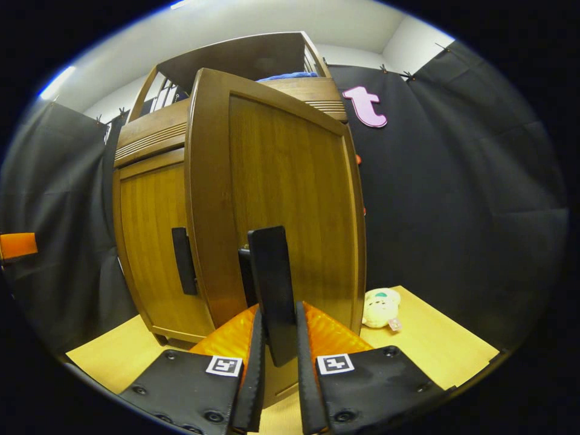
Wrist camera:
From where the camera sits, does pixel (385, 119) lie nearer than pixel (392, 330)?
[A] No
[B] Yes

A

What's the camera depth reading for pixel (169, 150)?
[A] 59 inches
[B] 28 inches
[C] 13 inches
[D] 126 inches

C

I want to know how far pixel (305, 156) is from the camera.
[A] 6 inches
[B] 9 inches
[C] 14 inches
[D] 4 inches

B

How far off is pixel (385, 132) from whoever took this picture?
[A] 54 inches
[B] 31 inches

B

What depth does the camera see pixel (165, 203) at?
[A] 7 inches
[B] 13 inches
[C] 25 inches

B

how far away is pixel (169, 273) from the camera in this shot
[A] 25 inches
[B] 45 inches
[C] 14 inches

C

